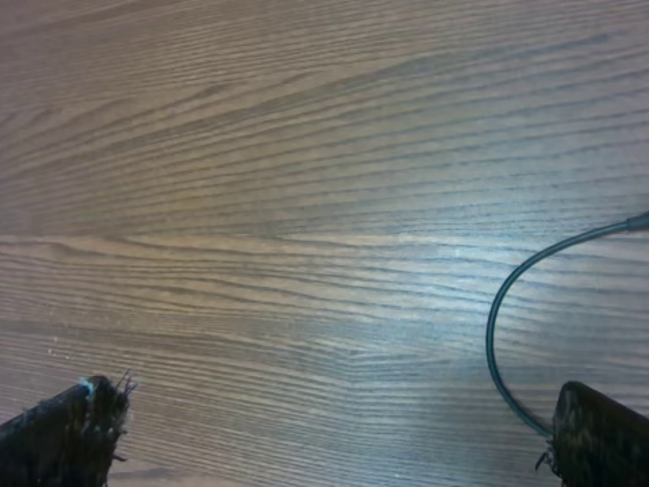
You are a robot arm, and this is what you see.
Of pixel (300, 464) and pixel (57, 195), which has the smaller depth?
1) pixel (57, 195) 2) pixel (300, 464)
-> 2
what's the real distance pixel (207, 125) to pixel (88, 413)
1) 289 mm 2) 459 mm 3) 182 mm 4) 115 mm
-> 1
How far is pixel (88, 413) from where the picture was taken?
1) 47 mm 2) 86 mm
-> 2
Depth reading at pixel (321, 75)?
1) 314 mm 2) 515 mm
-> 1
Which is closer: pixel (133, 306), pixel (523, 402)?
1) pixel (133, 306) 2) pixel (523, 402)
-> 2
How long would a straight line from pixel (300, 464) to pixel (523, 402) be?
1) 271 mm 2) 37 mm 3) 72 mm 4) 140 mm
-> 4
